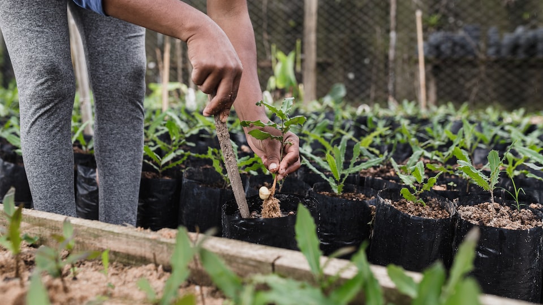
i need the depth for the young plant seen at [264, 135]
94.3 cm

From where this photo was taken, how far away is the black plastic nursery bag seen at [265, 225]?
91.8 cm

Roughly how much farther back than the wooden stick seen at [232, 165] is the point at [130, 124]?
26.1 cm

